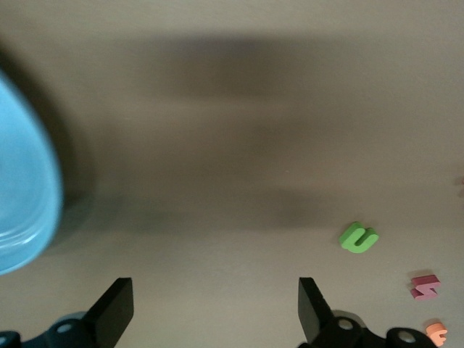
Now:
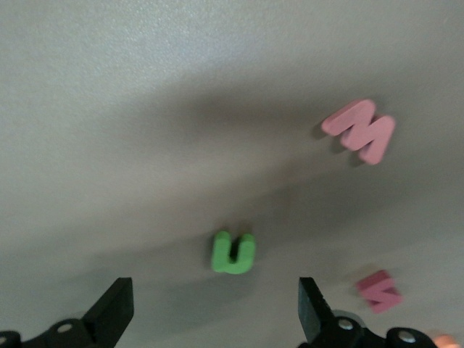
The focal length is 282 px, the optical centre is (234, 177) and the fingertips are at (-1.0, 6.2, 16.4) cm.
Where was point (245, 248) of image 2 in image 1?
[370, 238]
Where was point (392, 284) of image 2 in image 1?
[437, 283]
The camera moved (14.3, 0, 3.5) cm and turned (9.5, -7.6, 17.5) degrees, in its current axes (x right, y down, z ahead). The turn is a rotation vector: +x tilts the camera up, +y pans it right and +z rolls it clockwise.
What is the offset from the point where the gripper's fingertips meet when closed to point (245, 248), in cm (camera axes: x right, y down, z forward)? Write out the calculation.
Match in image 1: (370, 238)
Lens distortion: small
Corrected for the turn = (370, 238) rotated by (-9.5, 7.6, -17.5) degrees = (448, 239)
Disparity in x = 448 - 245 = 203 px
Pixels from centre = 448 - 234 = 214 px
Depth = (focal length * move right - pixels from centre * move ahead) / disparity = (282 * 14.3 - 214 * 3.5) / 203 = (4032.6 - 749) / 203 = 3283.6 / 203 = 16.2 cm
Right of the camera = (x - centre x) * depth / focal length = (245 - 234) * 16.2 / 282 = 0.6 cm
Down from the camera = (y - centre y) * depth / focal length = (248 - 177) * 16.2 / 282 = 4.1 cm
From the fingertips = (right, down, depth) - fingertips = (0.6, 4.1, 16.2) - (-1.0, 6.2, 16.4) = (1.6, -2.1, -0.2) cm
Would the fingertips close on that exact spot? no
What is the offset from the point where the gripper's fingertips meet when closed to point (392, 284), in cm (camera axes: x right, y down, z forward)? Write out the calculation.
Match in image 1: (437, 283)
Lens distortion: small
Corrected for the turn = (437, 283) rotated by (-9.5, 7.6, -17.5) degrees = (553, 269)
Disparity in x = 553 - 392 = 161 px
Pixels from centre = 553 - 234 = 319 px
Depth = (focal length * move right - pixels from centre * move ahead) / disparity = (282 * 14.3 - 319 * 3.5) / 161 = (4032.6 - 1116.5) / 161 = 2916.1 / 161 = 18.1 cm
Right of the camera ~ 10.3 cm
Down from the camera ~ 7.0 cm
From the fingertips = (right, down, depth) - fingertips = (10.3, 7.0, 18.1) - (-1.0, 6.2, 16.4) = (11.3, 0.8, 1.7) cm
Would the fingertips close on that exact spot? no
